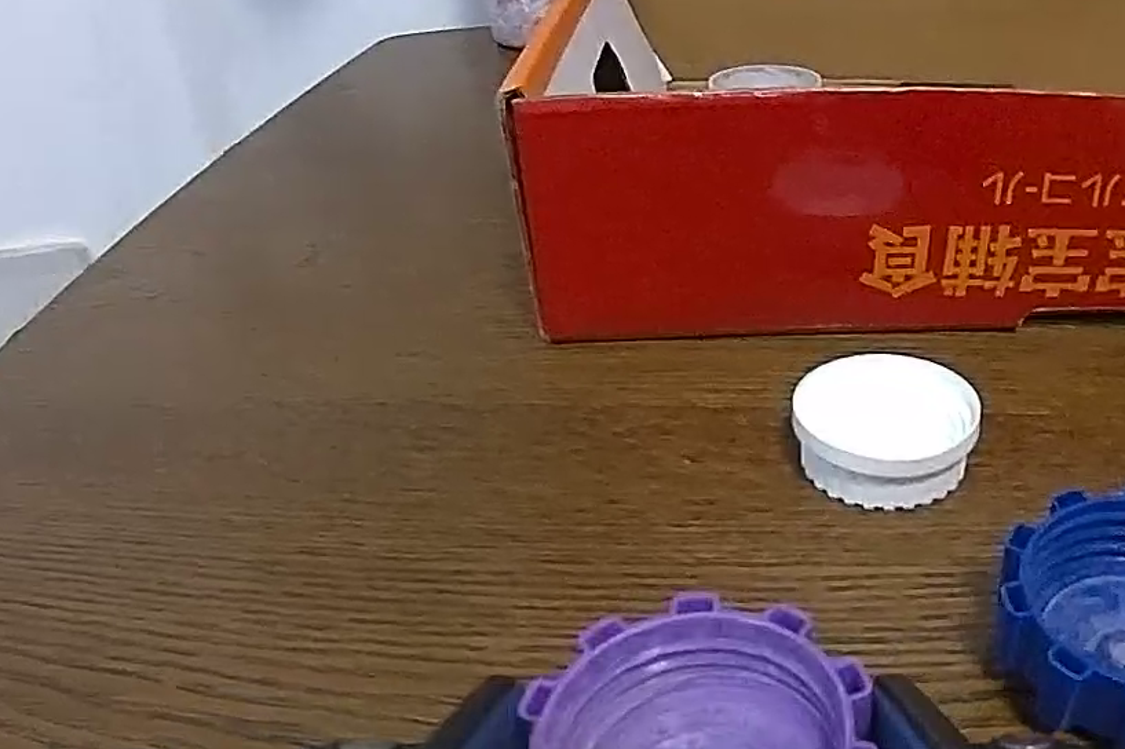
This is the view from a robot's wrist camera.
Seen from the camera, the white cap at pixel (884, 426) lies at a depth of 8 in.
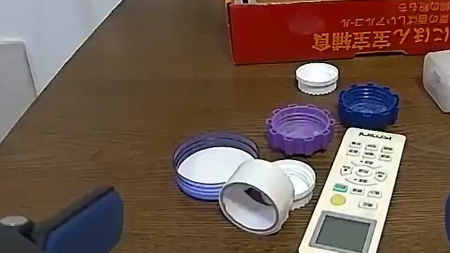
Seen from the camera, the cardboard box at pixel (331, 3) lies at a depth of 20 in.
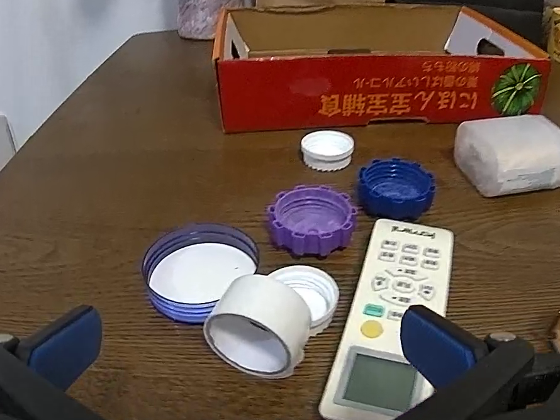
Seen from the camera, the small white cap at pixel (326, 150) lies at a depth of 14 in.
